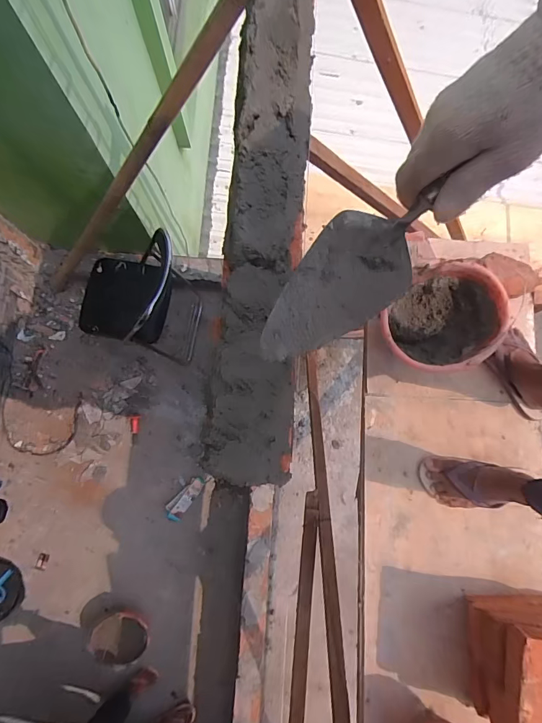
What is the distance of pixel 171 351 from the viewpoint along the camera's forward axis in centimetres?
223.5

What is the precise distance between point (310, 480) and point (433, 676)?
123.9 cm

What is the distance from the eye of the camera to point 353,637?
1.937 meters

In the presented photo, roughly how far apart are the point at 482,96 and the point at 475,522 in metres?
0.873

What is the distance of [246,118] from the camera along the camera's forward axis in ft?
1.701

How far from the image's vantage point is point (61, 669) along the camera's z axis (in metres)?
1.830

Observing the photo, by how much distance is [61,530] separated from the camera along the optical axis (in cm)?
197.1

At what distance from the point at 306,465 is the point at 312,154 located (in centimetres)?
148.8

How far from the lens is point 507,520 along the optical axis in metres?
0.865

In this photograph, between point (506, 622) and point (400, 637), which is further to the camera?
point (400, 637)

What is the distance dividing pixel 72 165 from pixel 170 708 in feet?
7.719

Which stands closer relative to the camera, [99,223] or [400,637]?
[400,637]

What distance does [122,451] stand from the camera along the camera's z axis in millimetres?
2064

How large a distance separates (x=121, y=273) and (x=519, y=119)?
1.766 meters

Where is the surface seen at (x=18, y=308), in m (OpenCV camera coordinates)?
(-1.328, -0.279, 2.079)

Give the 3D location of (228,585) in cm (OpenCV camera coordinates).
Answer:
(-21.3, 111.8, 197.4)

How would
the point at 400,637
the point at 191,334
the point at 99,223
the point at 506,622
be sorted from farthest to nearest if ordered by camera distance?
the point at 191,334, the point at 99,223, the point at 400,637, the point at 506,622

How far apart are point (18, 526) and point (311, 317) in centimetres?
222.8

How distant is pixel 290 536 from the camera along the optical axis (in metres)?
2.014

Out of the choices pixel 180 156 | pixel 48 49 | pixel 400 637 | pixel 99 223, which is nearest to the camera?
pixel 400 637

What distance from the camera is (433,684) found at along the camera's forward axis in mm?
825

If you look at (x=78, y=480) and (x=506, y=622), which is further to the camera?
(x=78, y=480)

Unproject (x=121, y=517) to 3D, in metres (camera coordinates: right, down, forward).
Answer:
(-0.762, 0.793, 2.007)
